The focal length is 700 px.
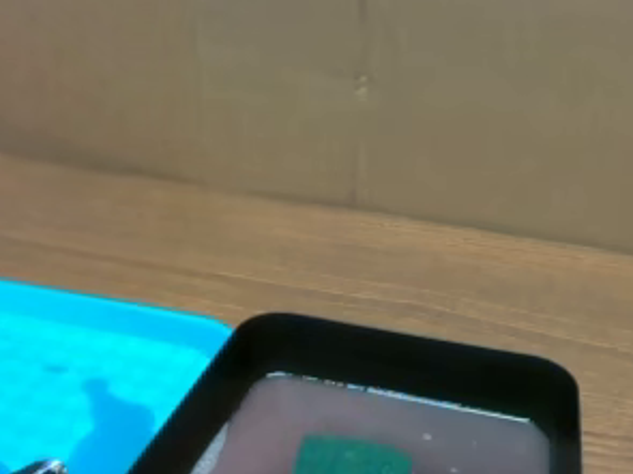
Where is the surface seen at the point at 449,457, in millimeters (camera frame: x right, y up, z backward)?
(69, -113, -350)

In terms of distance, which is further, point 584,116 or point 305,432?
point 584,116

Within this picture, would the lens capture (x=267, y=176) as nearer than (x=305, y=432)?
No

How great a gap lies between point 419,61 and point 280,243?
0.630 feet

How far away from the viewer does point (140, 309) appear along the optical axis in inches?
17.83

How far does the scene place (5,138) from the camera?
77.1cm

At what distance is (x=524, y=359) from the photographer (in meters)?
0.365

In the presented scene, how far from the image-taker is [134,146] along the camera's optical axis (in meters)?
0.716

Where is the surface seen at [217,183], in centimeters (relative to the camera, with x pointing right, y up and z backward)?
(-9.3, 5.2, -70.0)

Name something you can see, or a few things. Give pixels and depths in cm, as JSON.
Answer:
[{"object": "cardboard wall", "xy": [584, 54], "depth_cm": 53.3}]

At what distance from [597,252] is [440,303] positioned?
0.181 meters

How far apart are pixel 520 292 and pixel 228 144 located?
12.33 inches

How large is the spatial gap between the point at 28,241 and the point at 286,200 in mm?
222

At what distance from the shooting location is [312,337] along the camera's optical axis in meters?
0.401

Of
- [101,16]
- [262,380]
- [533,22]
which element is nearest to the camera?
[262,380]

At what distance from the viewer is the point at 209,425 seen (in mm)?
357

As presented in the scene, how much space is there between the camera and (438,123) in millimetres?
598

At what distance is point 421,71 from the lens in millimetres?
583
